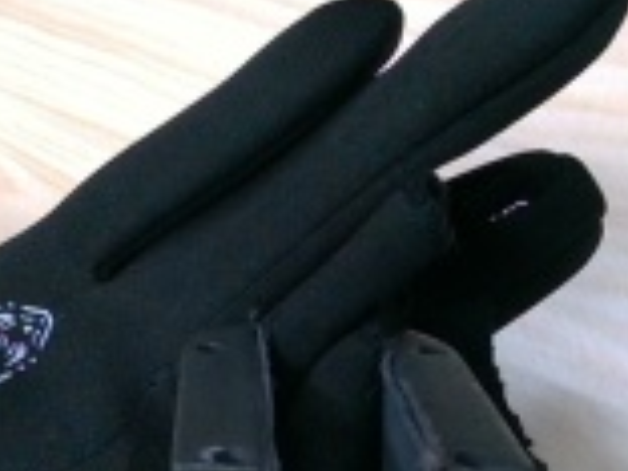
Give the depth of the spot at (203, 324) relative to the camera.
approximately 115 mm

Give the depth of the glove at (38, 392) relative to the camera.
approximately 125 mm

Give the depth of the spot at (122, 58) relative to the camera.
approximately 301 mm

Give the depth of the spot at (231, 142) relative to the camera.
approximately 126 mm

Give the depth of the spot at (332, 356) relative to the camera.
approximately 96 mm

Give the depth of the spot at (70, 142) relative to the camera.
approximately 287 mm

